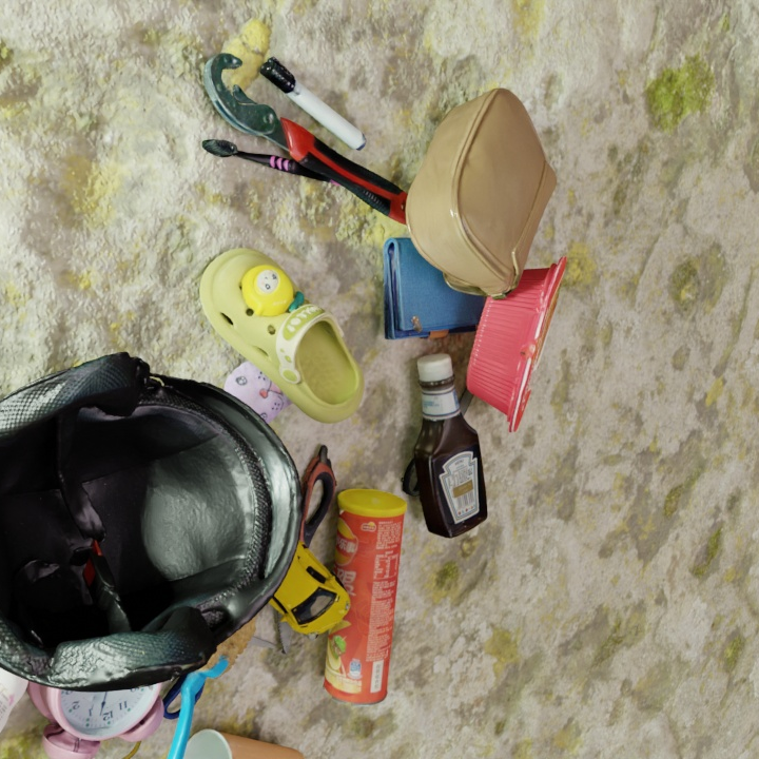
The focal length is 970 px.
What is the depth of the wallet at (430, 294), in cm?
100.9
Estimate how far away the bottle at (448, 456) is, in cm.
104.0
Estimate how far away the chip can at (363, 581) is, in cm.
100.8
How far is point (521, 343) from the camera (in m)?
0.99
